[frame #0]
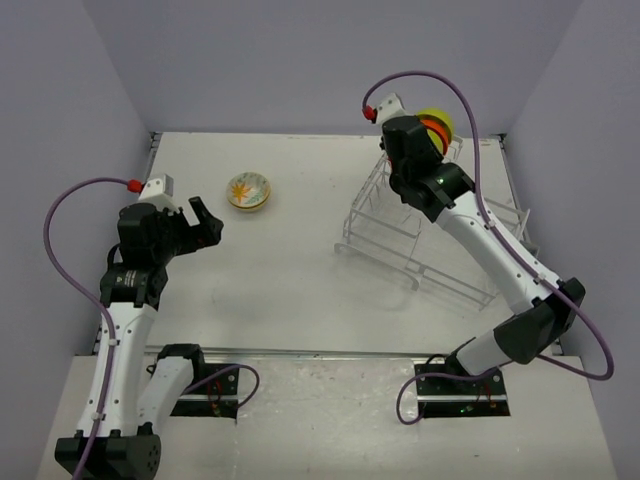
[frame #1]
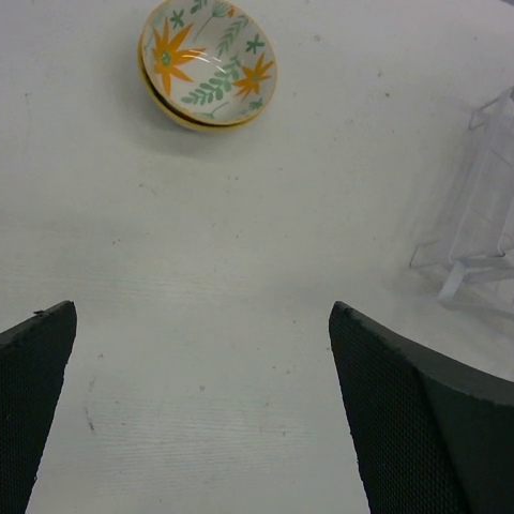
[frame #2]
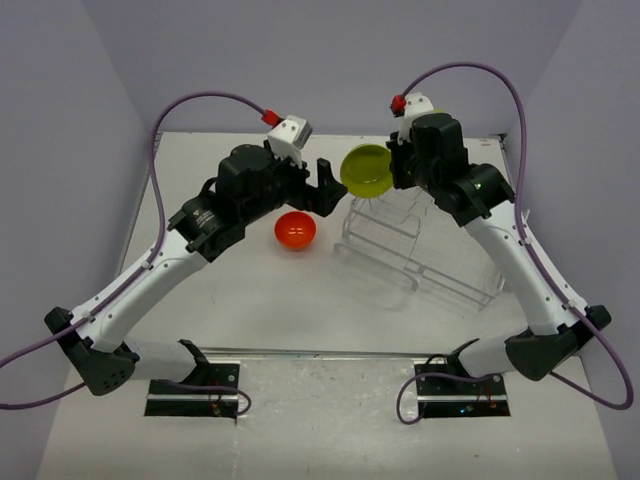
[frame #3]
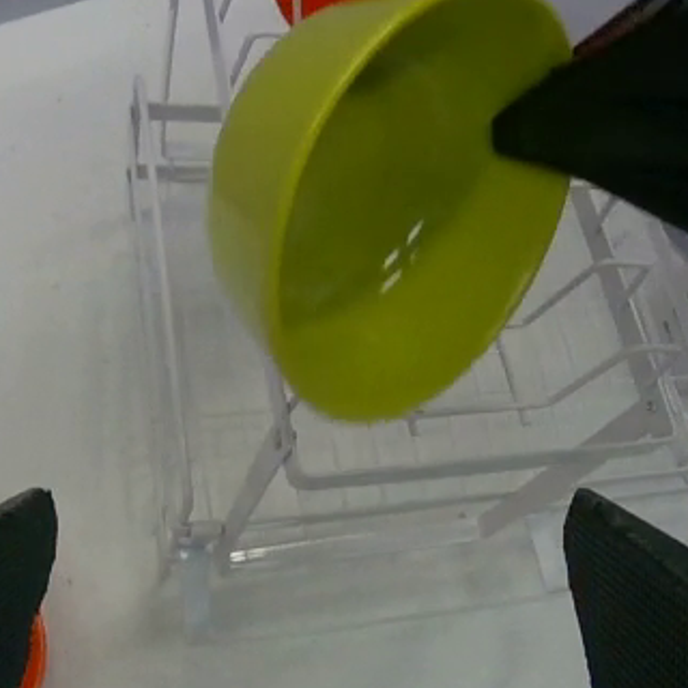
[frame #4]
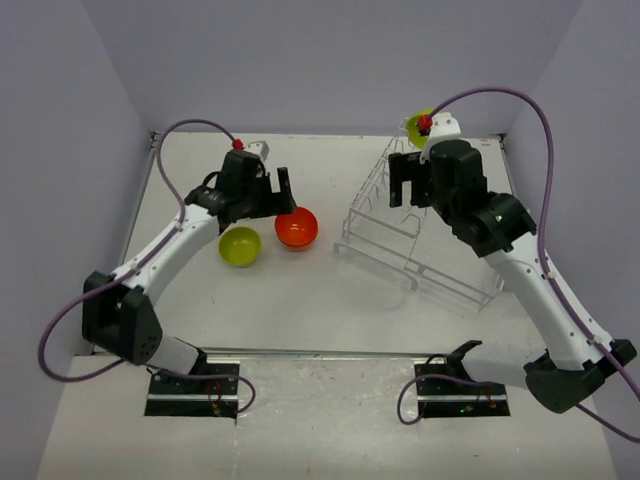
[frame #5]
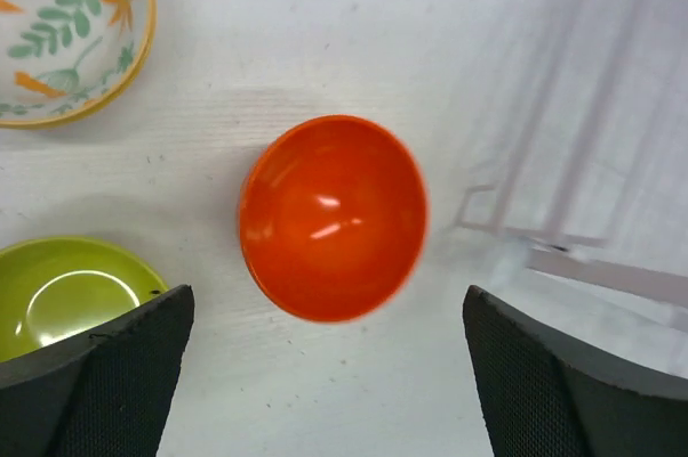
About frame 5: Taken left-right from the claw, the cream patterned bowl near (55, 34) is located 14.7 cm to the left.
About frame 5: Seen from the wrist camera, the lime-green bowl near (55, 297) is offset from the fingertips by 16.4 cm to the left.
